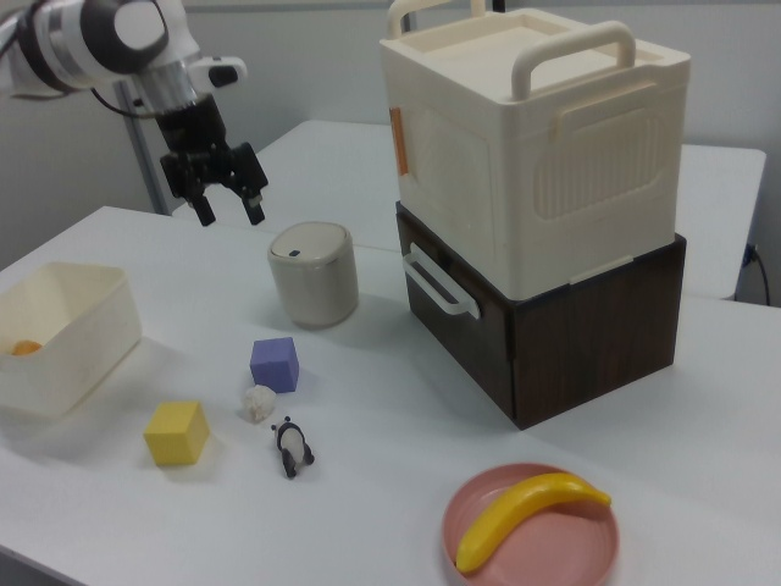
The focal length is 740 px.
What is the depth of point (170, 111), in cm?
88.3
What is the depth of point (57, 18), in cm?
74.9
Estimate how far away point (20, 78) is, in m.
0.791
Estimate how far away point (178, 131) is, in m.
0.887
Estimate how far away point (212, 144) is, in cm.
90.4
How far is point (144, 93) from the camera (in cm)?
86.6
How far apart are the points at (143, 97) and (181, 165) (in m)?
0.108
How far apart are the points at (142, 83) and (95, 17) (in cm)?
12.3
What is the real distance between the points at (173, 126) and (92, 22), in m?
0.166
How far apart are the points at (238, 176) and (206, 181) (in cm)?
4.6
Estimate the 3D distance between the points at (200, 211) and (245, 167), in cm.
12.7
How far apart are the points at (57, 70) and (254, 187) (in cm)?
24.8
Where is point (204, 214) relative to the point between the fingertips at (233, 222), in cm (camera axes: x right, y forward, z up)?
-4.2, 1.4, 1.3
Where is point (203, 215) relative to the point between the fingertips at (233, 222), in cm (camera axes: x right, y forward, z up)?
-4.4, 1.2, 1.1
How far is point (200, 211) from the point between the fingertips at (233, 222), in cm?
4.9
